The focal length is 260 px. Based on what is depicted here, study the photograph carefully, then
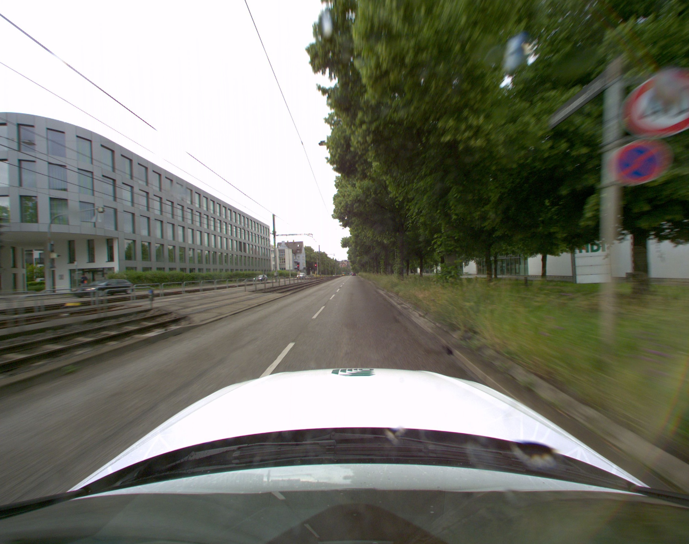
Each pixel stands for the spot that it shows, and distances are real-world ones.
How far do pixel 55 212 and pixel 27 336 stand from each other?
102 feet

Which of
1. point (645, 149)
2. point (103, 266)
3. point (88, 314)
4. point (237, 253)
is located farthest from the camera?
point (237, 253)

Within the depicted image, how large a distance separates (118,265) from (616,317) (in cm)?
4240

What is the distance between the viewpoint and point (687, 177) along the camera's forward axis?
19.3ft

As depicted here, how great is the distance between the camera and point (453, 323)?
18.4 feet

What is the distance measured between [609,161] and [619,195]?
5564mm

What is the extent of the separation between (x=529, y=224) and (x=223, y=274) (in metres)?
47.1

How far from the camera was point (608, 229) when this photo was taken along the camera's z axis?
841 centimetres

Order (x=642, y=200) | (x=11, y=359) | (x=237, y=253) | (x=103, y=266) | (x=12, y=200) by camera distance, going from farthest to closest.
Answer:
(x=237, y=253)
(x=103, y=266)
(x=12, y=200)
(x=642, y=200)
(x=11, y=359)

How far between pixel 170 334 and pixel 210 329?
928 millimetres

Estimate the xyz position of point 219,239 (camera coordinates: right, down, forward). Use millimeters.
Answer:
(-28340, -6777, 56422)

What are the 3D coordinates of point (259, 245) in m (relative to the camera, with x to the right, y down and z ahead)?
(-27.58, -7.74, 79.01)

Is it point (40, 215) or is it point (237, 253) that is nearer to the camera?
point (40, 215)

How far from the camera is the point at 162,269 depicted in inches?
1529

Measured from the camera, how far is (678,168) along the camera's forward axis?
600 cm

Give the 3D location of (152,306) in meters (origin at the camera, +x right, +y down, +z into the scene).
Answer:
(-8.36, 1.53, 10.98)

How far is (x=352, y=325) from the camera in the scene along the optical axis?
23.1 ft

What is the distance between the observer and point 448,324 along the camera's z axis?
586 cm

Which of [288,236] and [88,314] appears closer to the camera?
[88,314]

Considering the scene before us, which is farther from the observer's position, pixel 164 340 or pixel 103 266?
pixel 103 266

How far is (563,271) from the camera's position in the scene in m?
36.8

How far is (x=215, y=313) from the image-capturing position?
9.41m

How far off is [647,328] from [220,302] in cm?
1373
